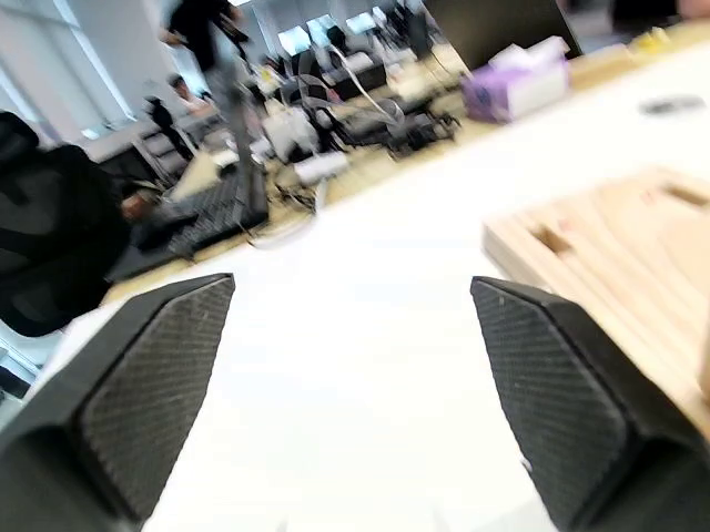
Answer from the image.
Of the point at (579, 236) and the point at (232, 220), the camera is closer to the point at (579, 236).
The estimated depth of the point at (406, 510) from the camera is 15.6 cm.
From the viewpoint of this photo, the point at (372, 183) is 52.8 cm away.
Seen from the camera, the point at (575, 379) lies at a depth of 5.7 cm.
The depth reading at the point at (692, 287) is 16.7 cm.
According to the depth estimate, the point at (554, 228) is 23.9 cm from the camera.
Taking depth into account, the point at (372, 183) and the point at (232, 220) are 23.0 cm apart.
